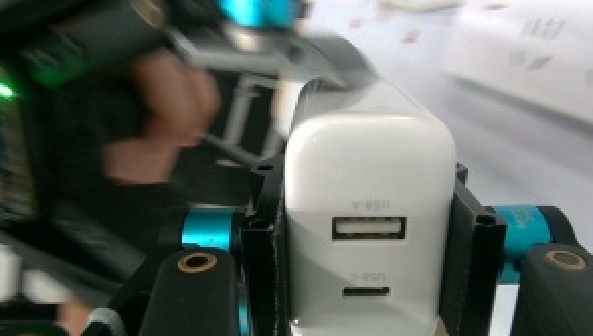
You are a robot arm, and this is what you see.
<question>Which is the closer of the two, pixel 583,320 or pixel 164,96? Reply in plain English.</question>
<answer>Comparing how far pixel 583,320 and pixel 164,96 are from the camera, the nearer is pixel 583,320.</answer>
<question>What's the depth to pixel 247,57 in cm? No need to be exact. Reply in plain English.</question>
<answer>The z-distance from the camera to pixel 247,57 is 11 cm.</answer>
<question>How far is pixel 164,96 from pixel 247,57 in cm? No need to be exact. Reply in plain English.</question>
<answer>Straight-line distance, pixel 164,96 to pixel 247,57: 7 cm.</answer>
